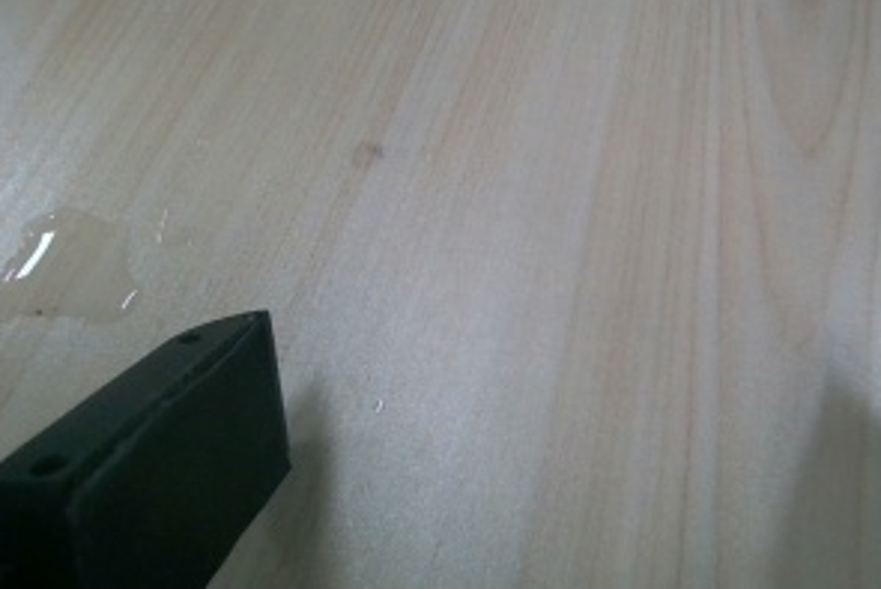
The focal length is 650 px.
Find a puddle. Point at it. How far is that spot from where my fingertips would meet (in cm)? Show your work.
Where the fingertips would meet: pixel (587, 336), depth ≈ 11.4 cm
Puddle: pixel (67, 279), depth ≈ 10.9 cm
Forward = object depth - fingertip depth = 10.9 - 11.4 = -0.5 cm
Right of the fingertips ≈ -8.8 cm
Down from the fingertips ≈ -1.0 cm
Total distance = √(forward² + right² + down²) = √((-0.5)² + (-8.8)² + (-1.0)²) = 8.9 cm
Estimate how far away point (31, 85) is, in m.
0.129
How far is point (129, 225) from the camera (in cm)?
11.4
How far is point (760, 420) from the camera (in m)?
0.099
